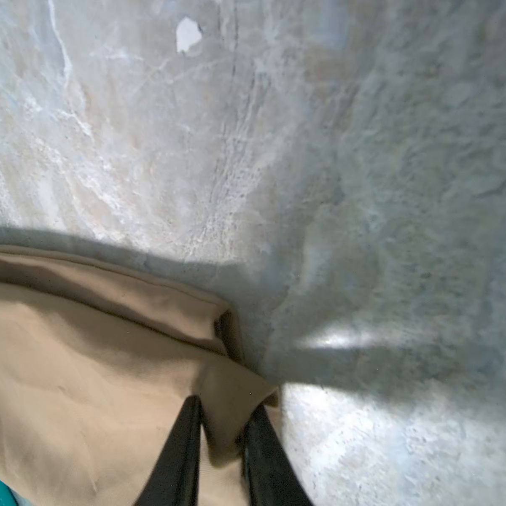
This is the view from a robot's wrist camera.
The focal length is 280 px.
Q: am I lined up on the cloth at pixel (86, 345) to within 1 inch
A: No
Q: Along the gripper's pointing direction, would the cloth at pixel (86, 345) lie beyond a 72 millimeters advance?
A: No
